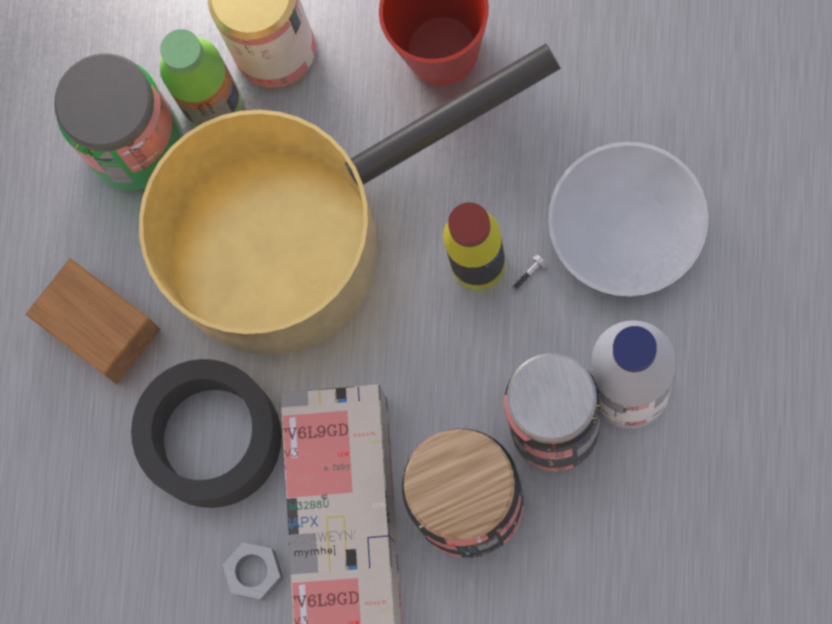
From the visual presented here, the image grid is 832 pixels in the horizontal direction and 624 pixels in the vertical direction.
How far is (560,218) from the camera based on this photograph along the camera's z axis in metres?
1.581

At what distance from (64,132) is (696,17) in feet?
1.636

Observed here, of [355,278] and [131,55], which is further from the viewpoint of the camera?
[131,55]

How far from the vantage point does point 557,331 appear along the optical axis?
158.6 centimetres

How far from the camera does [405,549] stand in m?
1.561

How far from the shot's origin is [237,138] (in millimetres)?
1590

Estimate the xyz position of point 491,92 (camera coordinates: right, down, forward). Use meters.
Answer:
(0.055, -0.160, 1.510)

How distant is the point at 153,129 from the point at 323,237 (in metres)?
0.161

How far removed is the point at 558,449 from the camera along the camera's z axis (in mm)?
1451

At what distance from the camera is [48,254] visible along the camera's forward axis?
163.3cm

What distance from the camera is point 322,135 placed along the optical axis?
153.5 centimetres

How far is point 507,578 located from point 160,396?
0.292 m

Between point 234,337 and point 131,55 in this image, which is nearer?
point 234,337

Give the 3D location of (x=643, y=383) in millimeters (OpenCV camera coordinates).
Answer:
(157, 49, 1434)

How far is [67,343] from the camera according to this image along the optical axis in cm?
157.0

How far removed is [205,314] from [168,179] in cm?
11.3
